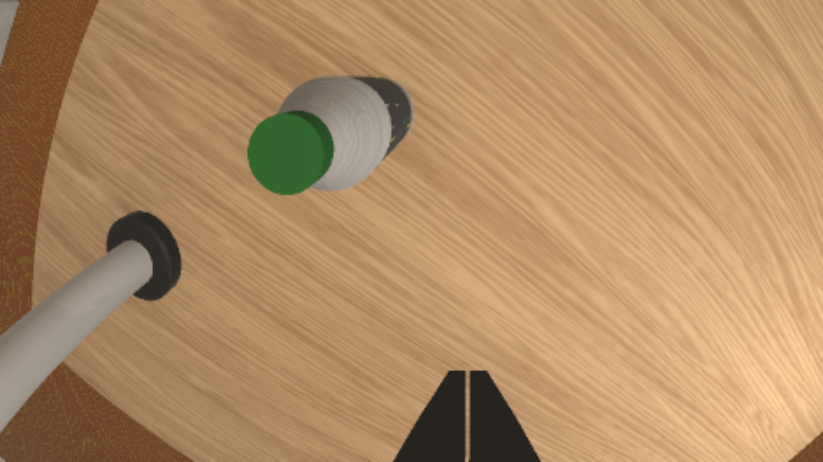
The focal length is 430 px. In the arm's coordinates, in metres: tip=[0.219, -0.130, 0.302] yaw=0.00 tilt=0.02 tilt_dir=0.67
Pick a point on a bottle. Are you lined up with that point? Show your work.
Bottle: pixel (307, 143)
Going straight down, the gripper lands at: (463, 194)
Error right in the image: about -0.054 m
Error up in the image: about 0.068 m
Image right, in the arm's axes = (cos(yaw), sin(yaw)) = (cos(0.00), sin(0.00)) = (1.000, 0.000)
Image up, in the arm's axes = (-sin(yaw), cos(yaw)) = (0.000, 1.000)
Move = error right * image right + error up * image up = -0.054 * (1.000, 0.000) + 0.068 * (0.000, 1.000) = (-0.054, 0.068) m
New position = tip + move = (0.219, -0.130) + (-0.054, 0.068) = (0.165, -0.062) m
Length of the move = sqrt((-0.054)^2 + 0.068^2) = 0.087 m
Lined up (within 0.02 m)? 0.087 >= 0.02, so no
